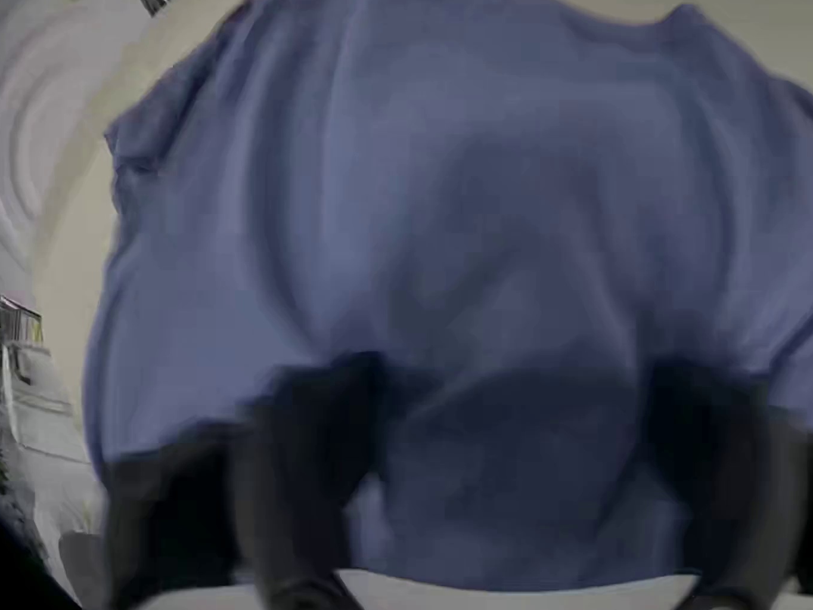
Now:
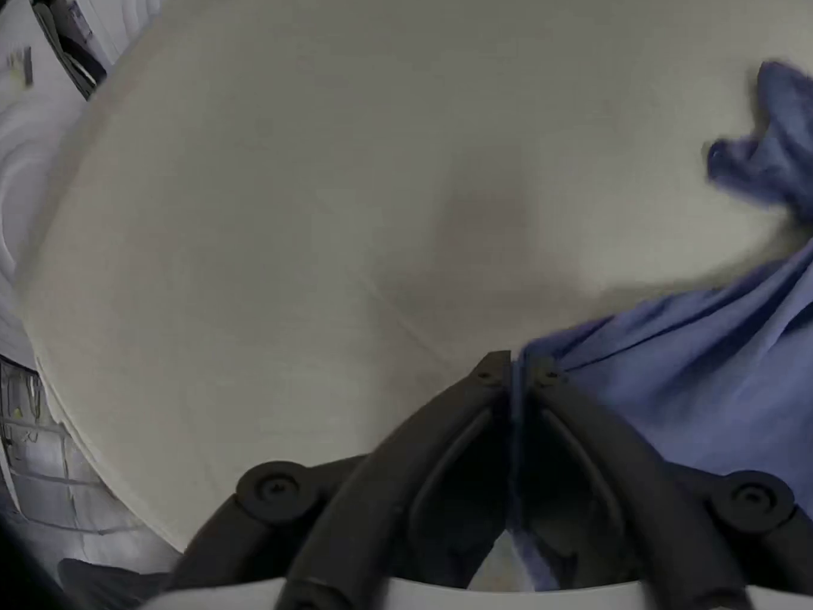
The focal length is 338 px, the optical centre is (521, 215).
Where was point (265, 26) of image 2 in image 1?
out of view
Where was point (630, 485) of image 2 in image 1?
on the gripper
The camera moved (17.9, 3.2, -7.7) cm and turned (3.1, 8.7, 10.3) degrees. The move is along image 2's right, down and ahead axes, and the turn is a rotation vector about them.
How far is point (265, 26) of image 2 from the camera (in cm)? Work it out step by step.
Same point in image 1: out of view, so can't triangulate
Depth ~ 27.6 cm
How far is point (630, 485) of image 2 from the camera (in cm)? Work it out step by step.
Same point in image 1: it moves with the camera, so can't triangulate
Depth ~ 4.9 cm
